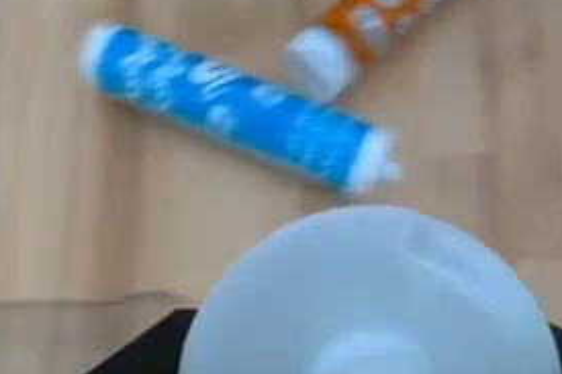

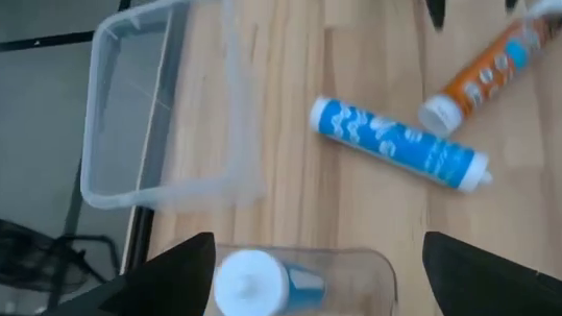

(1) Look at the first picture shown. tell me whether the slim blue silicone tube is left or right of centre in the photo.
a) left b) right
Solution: a
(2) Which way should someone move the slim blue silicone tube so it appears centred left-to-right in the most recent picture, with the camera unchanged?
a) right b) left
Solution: b
